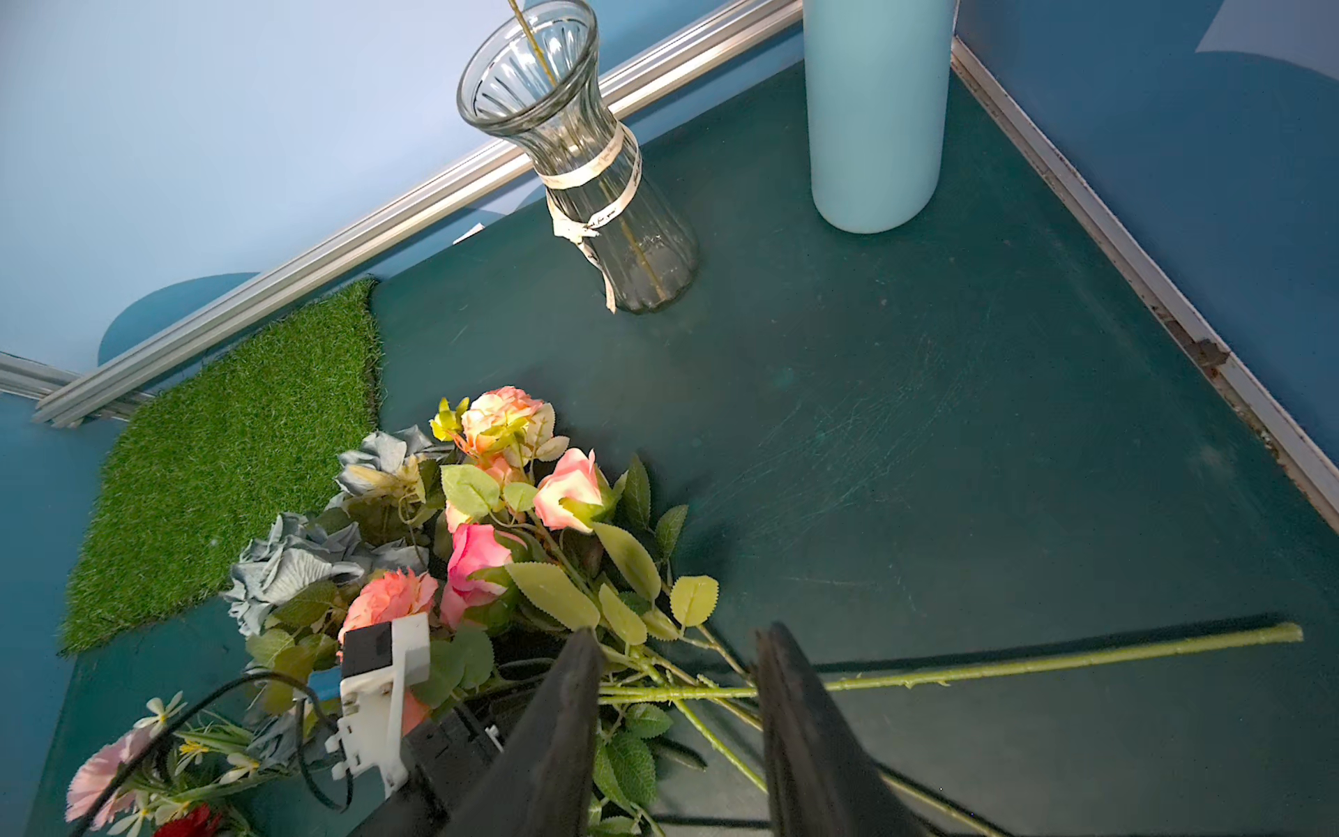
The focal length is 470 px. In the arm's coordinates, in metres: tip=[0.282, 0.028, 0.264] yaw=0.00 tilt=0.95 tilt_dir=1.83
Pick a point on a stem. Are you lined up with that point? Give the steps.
Stem: at (992, 669)
Spot straight below the gripper: (809, 646)
Offset right in the image ≈ 0.103 m
Offset up in the image ≈ -0.010 m
Image right, in the arm's axes = (cos(yaw), sin(yaw)) = (cos(0.00), sin(0.00)) = (1.000, 0.000)
Image up, in the arm's axes = (-sin(yaw), cos(yaw)) = (0.000, 1.000)
Move = offset right × image right + offset up × image up = 0.103 × (1.000, 0.000) + (-0.010) × (0.000, 1.000) = (0.103, -0.010) m
Target = tip + move = (0.282, 0.028) + (0.103, -0.010) = (0.385, 0.018) m
Length of the move = √(0.103² + (-0.010)²) = 0.103 m
Lined up (within 0.02 m)? 0.103 ≥ 0.02, so no
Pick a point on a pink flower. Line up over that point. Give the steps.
Pink flower: at (574, 480)
Spot straight below the gripper: (809, 646)
Offset right in the image ≈ -0.163 m
Offset up in the image ≈ 0.108 m
Image right, in the arm's axes = (cos(yaw), sin(yaw)) = (cos(0.00), sin(0.00)) = (1.000, 0.000)
Image up, in the arm's axes = (-sin(yaw), cos(yaw)) = (0.000, 1.000)
Move = offset right × image right + offset up × image up = -0.163 × (1.000, 0.000) + 0.108 × (0.000, 1.000) = (-0.163, 0.108) m
Target = tip + move = (0.282, 0.028) + (-0.163, 0.108) = (0.119, 0.136) m
Length of the move = √((-0.163)² + 0.108²) = 0.196 m
Lined up already (within 0.02 m)? 0.196 ≥ 0.02, so no
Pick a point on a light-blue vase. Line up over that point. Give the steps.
Light-blue vase: at (876, 44)
Spot straight below the gripper: (809, 646)
Offset right in the image ≈ 0.086 m
Offset up in the image ≈ 0.291 m
Image right, in the arm's axes = (cos(yaw), sin(yaw)) = (cos(0.00), sin(0.00)) = (1.000, 0.000)
Image up, in the arm's axes = (-sin(yaw), cos(yaw)) = (0.000, 1.000)
Move = offset right × image right + offset up × image up = 0.086 × (1.000, 0.000) + 0.291 × (0.000, 1.000) = (0.086, 0.291) m
Target = tip + move = (0.282, 0.028) + (0.086, 0.291) = (0.368, 0.319) m
Length of the move = √(0.086² + 0.291²) = 0.303 m
Lined up already (within 0.02 m)? 0.303 ≥ 0.02, so no
